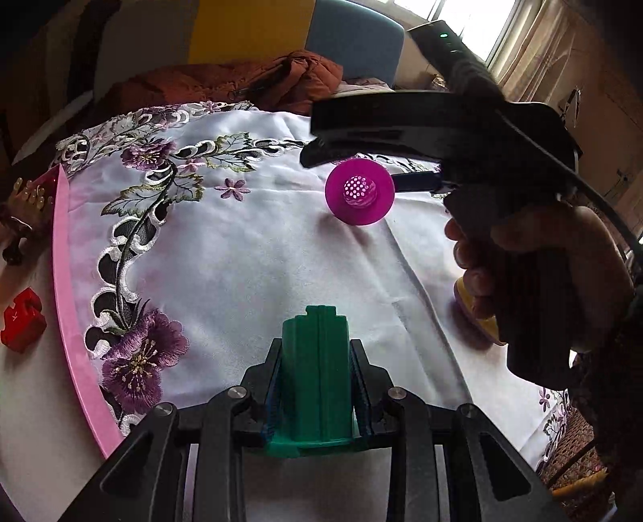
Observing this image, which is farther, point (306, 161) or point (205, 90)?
point (205, 90)

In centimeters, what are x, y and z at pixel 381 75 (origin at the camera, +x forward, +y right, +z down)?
(66.8, 24.5, -77.3)

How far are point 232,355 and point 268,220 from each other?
10.2cm

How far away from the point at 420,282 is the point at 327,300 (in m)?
0.09

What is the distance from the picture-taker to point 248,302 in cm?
13.7

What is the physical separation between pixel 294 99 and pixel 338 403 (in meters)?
0.59

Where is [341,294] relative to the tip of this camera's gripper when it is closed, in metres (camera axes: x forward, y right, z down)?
(0.029, 0.017, -0.026)

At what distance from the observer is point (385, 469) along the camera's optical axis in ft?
0.33

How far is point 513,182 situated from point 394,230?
151 millimetres

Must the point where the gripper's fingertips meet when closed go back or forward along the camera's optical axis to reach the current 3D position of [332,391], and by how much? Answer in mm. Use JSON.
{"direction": "back", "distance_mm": 44}

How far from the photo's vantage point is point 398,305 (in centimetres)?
16.8

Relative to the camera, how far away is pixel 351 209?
19.4 centimetres

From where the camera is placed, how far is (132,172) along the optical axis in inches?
6.62

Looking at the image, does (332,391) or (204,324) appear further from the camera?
(204,324)

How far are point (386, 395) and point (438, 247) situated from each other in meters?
0.19

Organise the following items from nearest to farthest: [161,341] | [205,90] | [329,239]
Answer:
[161,341] → [329,239] → [205,90]

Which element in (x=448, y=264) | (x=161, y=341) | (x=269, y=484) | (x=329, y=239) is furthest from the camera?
(x=448, y=264)

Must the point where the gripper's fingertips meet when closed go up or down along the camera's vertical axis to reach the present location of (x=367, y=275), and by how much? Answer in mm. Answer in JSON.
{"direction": "up", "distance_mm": 38}

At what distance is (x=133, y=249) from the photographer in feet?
0.45

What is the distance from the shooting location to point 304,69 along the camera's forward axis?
435 millimetres

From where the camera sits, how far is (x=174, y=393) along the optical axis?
0.319 feet

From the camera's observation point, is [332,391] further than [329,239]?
No

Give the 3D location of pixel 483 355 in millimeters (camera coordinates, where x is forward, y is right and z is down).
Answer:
(164, 139, 63)

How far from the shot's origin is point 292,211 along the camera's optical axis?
0.19 meters

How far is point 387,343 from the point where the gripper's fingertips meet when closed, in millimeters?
49

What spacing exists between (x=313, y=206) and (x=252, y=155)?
0.295 ft

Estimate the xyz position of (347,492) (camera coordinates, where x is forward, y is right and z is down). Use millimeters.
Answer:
(91, 16, 108)
